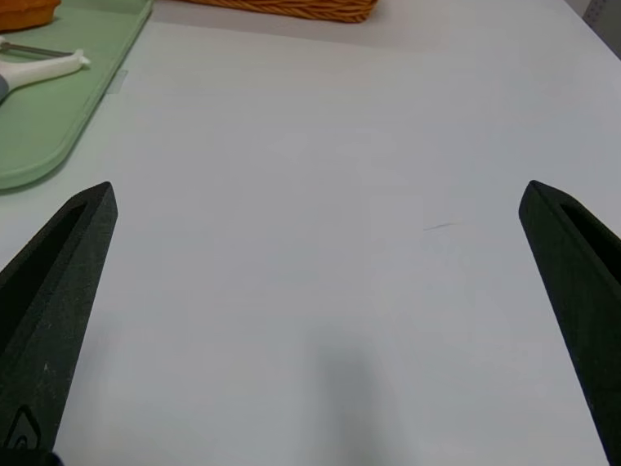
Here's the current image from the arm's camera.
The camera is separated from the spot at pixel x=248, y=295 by 22.7 cm.
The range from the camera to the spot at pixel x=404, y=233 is 27.0 cm.
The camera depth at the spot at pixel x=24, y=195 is 24.7 cm.
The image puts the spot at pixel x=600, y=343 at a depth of 9.1 cm.
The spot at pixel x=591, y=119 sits 38.9 cm from the camera.
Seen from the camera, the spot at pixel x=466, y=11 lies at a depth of 51.2 cm.
